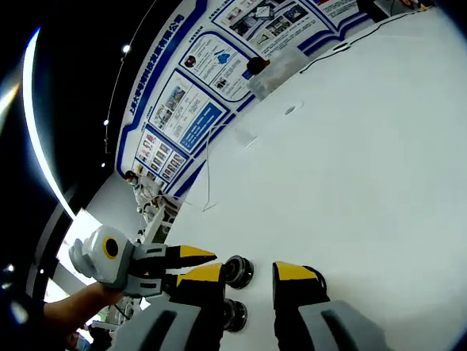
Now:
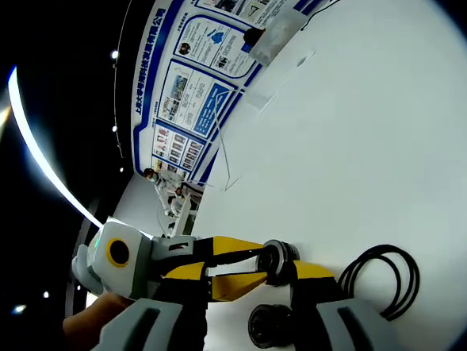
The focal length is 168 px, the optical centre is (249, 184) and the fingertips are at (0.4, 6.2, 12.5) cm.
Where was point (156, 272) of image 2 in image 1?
[136, 269]
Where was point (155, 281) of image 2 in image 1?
[133, 275]
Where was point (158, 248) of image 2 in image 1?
[139, 250]
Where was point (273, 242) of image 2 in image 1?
[236, 257]
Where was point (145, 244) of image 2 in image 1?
[129, 245]
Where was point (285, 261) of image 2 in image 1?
[242, 271]
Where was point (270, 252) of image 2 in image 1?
[234, 263]
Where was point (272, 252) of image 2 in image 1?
[235, 263]
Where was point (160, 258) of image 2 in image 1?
[139, 258]
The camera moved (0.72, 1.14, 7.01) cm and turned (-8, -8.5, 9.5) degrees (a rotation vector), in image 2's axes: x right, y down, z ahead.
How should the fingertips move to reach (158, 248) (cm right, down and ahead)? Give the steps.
Match in image 1: (139, 250)
Lens distortion: too large to triangulate
Depth ≈ 16.2 cm
Right of the camera ≈ -10.3 cm
Down from the camera ≈ 7.2 cm
Offset = (right, down, depth) − fingertips = (-10.3, 7.2, 16.2) − (0.4, 6.2, 12.5) = (-10.7, 1.0, 3.7) cm
Between the fingers? no
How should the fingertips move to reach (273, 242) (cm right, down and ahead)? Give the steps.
Match in image 1: (236, 257)
Lens distortion: too large to triangulate
Depth ≈ 13.9 cm
Right of the camera ≈ 2.1 cm
Down from the camera ≈ 5.0 cm
Offset = (right, down, depth) − fingertips = (2.1, 5.0, 13.9) − (0.4, 6.2, 12.5) = (1.7, -1.2, 1.4) cm
Between the fingers? maybe
